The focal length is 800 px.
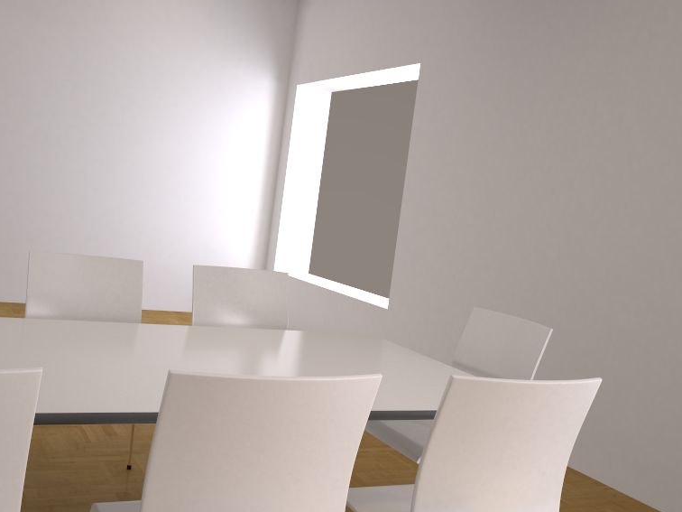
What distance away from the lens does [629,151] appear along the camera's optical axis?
4.28 metres

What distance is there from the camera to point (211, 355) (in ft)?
8.88

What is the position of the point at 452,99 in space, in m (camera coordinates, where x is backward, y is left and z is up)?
(-5.77, -0.81, 1.13)

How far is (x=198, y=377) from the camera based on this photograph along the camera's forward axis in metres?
1.53

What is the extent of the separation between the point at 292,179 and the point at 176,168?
3.92ft

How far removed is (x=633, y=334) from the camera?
4153 mm

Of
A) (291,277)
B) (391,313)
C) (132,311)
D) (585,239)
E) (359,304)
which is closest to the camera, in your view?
(132,311)

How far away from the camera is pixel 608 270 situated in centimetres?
434

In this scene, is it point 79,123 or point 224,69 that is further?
point 224,69

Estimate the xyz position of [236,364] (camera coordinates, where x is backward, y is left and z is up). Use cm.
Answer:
(-262, 34, -35)

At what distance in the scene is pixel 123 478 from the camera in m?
3.45

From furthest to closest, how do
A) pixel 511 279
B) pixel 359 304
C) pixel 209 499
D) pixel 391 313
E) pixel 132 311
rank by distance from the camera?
pixel 359 304 → pixel 391 313 → pixel 511 279 → pixel 132 311 → pixel 209 499

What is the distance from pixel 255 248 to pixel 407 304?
9.28ft

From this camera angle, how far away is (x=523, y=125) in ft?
16.6

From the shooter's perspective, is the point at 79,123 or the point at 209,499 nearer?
the point at 209,499

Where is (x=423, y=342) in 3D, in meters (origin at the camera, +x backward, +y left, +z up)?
(-5.83, -0.60, -0.63)

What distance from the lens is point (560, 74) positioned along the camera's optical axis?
4797 mm

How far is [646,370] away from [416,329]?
2113mm

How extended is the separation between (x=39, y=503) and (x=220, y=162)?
5453mm

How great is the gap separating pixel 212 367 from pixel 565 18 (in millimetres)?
3380

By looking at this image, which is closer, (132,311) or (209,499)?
(209,499)

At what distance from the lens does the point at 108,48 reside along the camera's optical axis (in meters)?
7.56

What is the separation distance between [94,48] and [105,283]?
4.72 m
